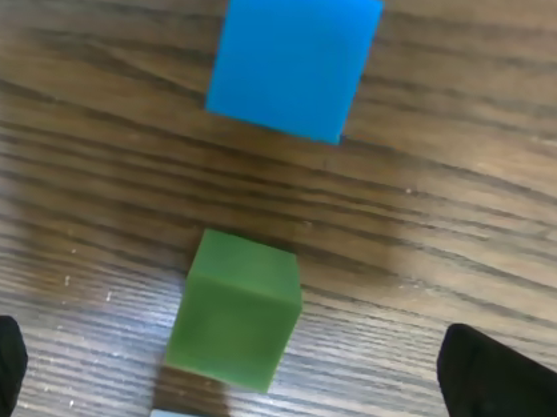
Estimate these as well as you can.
Sideways move to line up with the blue cube at (293,53), please.
Answer:
Right by 0.4 inches
In the wrist image, what vertical offset does the green cube at (236,309) have from the end effector's pointing axis?
Answer:
Up by 0.4 inches
If I'm looking through this camera, how far away is the blue cube at (293,53)?
Answer:
3.0 inches
distance from camera to the green cube at (236,309)?
Answer:
3.7 inches
